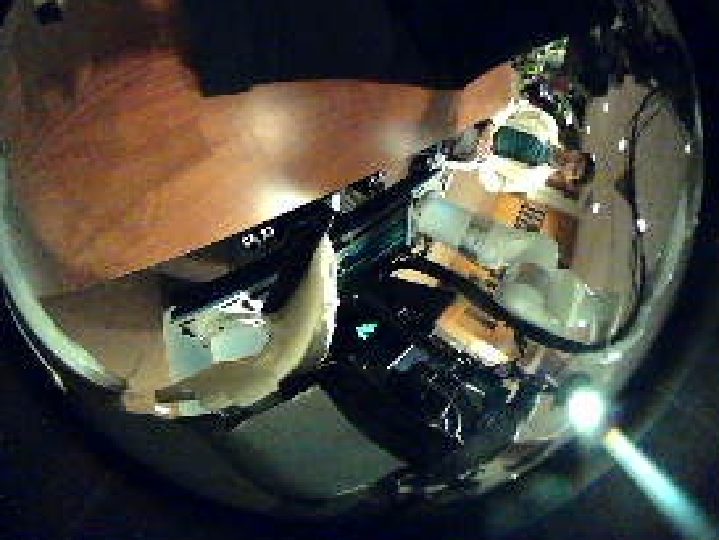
Question: Measure the straight-line distance from the point at 185,172 to the point at 259,330. (Unit: millimetres)
Answer: approximately 264 mm

Question: Please report the distance between the lens and the point at 259,330. (Unit: millimetres)
Answer: approximately 307 mm

Question: Quick sanity check: the point at 388,196 more than 200 mm out from the camera?
Answer: yep

